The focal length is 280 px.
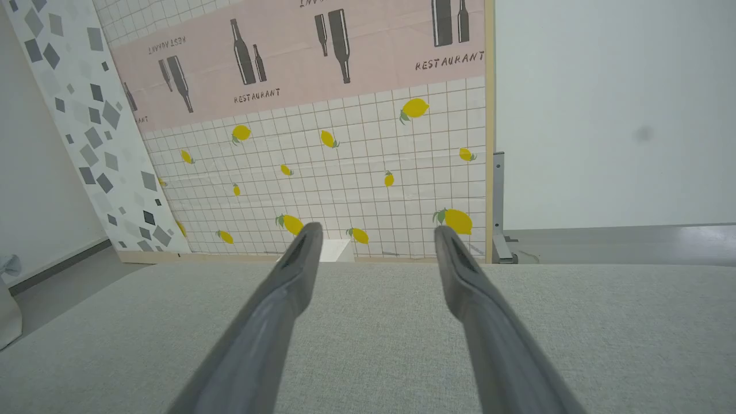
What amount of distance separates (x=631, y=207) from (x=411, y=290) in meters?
0.959

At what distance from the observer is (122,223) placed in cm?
134.3

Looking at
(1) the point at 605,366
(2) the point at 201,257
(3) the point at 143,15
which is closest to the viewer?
(1) the point at 605,366

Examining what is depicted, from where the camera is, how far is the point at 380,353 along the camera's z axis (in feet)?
0.907

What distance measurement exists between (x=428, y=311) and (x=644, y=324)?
0.205 m

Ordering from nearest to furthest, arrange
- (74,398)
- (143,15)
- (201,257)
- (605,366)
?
(605,366), (74,398), (143,15), (201,257)

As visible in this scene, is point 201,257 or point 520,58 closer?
point 520,58

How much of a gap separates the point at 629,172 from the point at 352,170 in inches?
33.98

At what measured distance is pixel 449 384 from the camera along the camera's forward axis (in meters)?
0.235

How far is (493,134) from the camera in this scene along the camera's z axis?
766 mm

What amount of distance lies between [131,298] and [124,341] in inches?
5.50

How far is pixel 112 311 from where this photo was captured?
0.429m

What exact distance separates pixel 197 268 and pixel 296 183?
0.508 m

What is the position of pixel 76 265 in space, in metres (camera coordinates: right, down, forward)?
(-1.663, 0.339, 1.558)

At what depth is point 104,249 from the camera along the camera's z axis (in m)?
1.718

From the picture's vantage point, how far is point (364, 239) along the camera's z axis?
3.302ft

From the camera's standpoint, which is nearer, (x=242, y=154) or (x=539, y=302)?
(x=539, y=302)

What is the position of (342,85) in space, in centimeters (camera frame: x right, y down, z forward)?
(-7.2, -35.2, 82.9)

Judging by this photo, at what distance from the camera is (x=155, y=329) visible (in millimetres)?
364

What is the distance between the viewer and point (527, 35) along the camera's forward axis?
0.812m

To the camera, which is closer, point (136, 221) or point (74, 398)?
point (74, 398)

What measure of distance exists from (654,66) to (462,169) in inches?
23.51

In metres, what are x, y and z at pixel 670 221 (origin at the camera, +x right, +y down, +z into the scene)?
(0.974, 0.049, 0.880)
